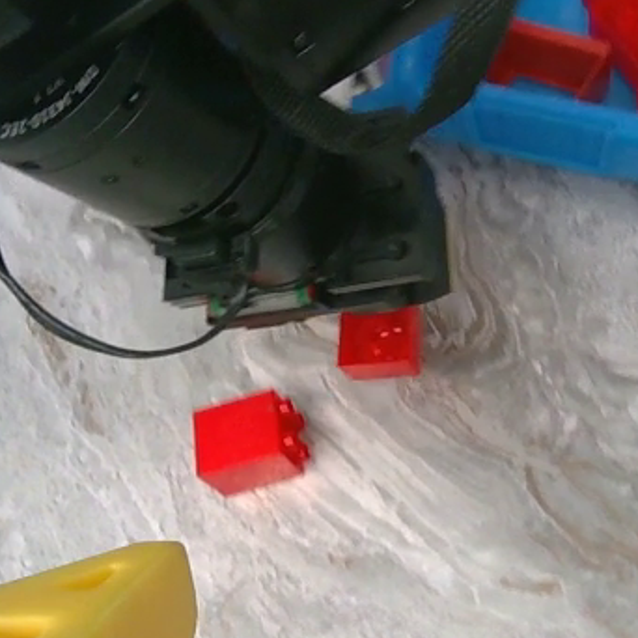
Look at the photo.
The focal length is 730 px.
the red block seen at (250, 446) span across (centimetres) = 4.7
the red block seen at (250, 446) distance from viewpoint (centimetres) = 31.1
